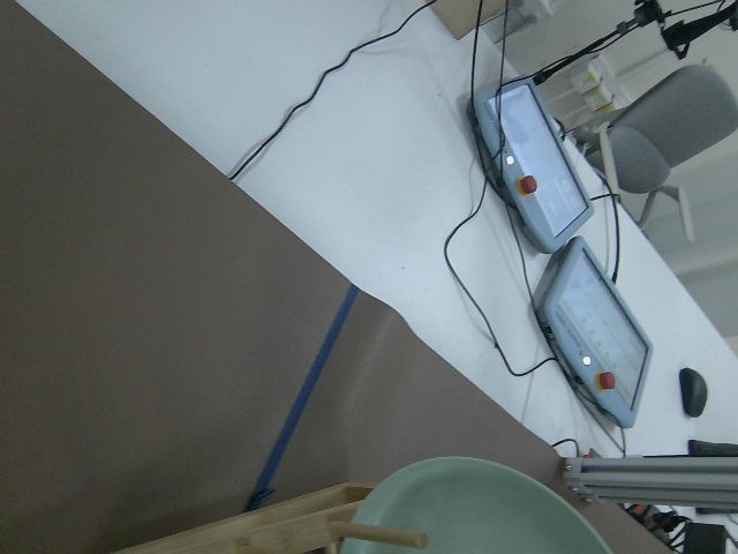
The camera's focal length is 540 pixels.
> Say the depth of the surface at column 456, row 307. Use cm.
Approx. 75.8 cm.
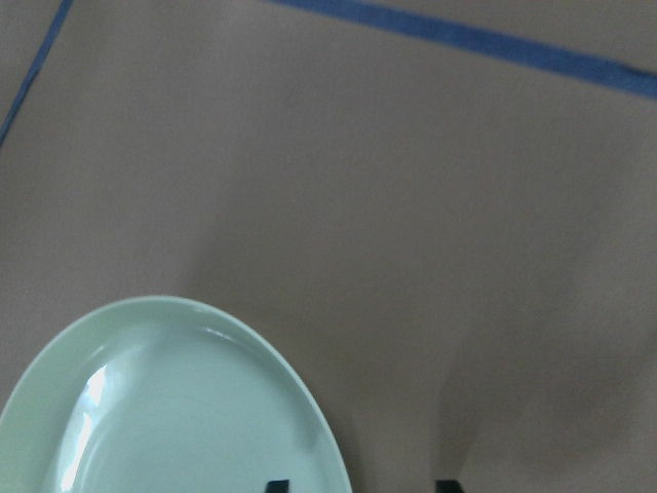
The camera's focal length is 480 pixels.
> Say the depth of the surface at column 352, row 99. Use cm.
Approx. 20.8 cm.
